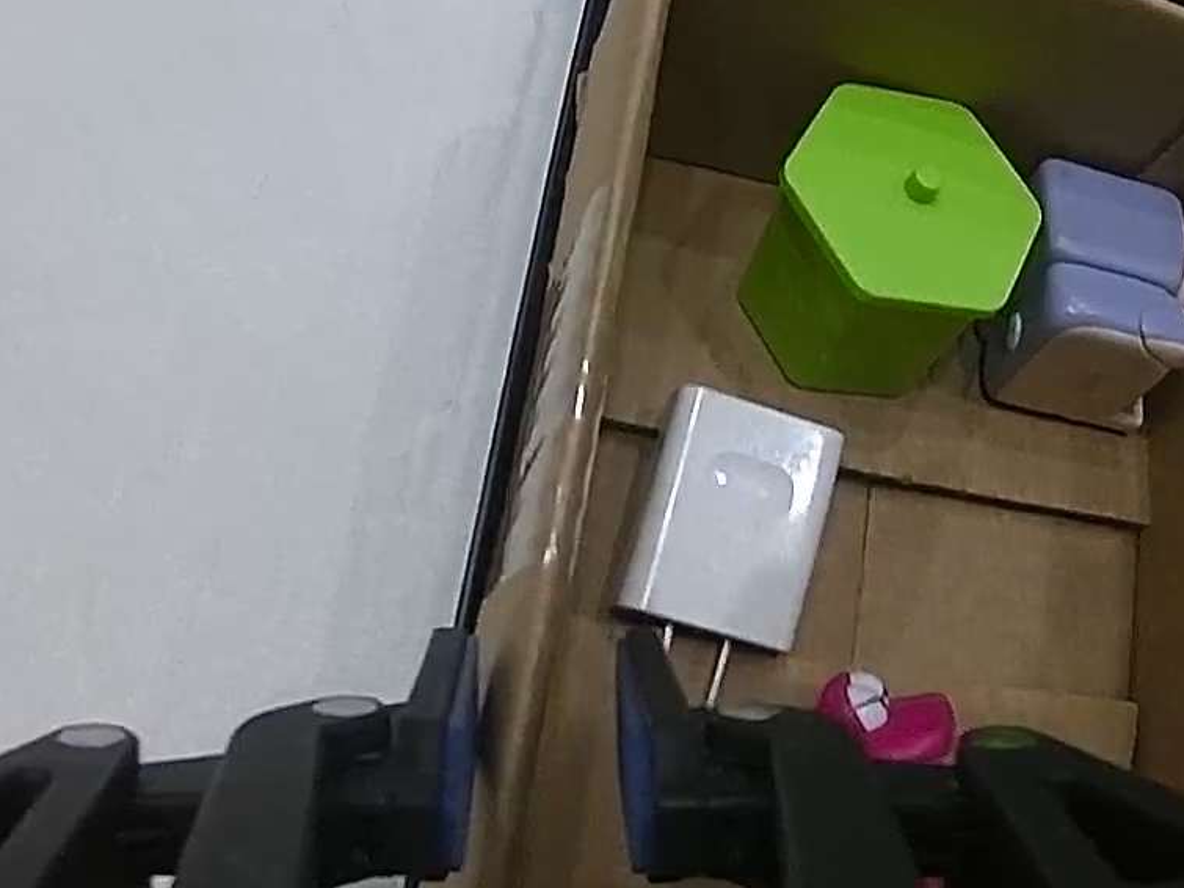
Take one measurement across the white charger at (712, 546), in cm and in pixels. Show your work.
Physical span ≈ 3.4 cm
Opposite edges: (639, 527), (810, 573)
Span in the image = √((810 − 639)² + (573 − 527)²) = 177 px
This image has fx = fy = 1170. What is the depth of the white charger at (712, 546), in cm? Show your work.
Depth = focal length × physical span / span in the image = 1170 × 3.4 / 177 = 22.5 cm
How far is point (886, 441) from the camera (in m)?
0.247
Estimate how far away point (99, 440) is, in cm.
24.5
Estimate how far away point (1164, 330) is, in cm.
21.8
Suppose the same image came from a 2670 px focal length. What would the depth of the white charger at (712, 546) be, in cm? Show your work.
Depth = focal length × physical span / span in the image = 2670 × 3.4 / 177 = 51.3 cm
